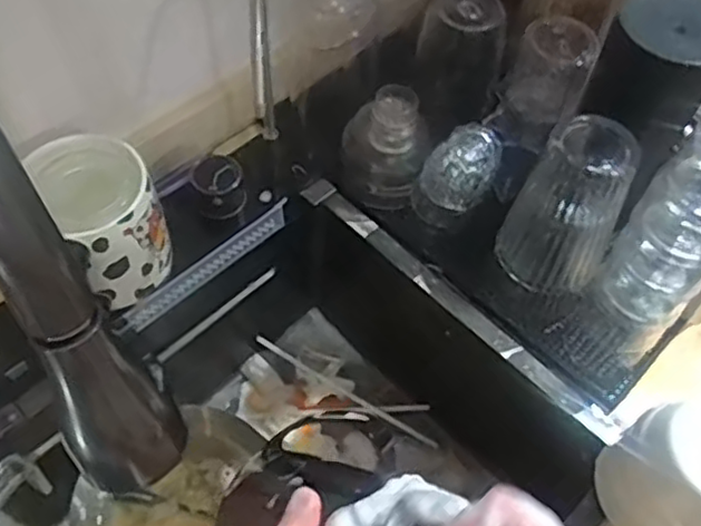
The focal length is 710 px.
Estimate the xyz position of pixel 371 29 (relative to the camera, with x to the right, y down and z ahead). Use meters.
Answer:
(0.019, -0.206, 0.628)

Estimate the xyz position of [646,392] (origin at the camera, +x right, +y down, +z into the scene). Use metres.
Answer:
(0.243, 0.106, 0.582)

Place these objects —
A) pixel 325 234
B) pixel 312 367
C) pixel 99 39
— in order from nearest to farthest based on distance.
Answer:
1. pixel 99 39
2. pixel 325 234
3. pixel 312 367

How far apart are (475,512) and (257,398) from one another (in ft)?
1.467

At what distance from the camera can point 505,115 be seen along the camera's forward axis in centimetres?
62.8

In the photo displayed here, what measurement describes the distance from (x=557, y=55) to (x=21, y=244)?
44.2cm

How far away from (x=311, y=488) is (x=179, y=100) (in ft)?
1.284

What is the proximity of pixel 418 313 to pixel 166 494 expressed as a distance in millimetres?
294

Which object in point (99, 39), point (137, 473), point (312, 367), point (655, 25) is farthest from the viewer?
point (312, 367)

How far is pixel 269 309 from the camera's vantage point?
0.755 meters

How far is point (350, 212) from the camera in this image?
676 mm

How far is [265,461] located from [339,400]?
334 mm

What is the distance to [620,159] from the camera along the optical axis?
0.500 metres

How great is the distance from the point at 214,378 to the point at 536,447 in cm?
33.6

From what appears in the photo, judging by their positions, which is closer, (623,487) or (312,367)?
(623,487)

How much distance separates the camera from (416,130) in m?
0.630

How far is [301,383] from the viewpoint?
74.0cm

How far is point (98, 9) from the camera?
0.527 meters

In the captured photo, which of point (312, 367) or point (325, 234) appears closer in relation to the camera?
point (325, 234)

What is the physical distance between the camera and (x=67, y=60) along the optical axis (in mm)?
531

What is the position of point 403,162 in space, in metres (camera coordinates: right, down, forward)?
(0.048, -0.091, 0.641)

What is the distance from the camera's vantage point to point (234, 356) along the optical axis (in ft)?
2.498
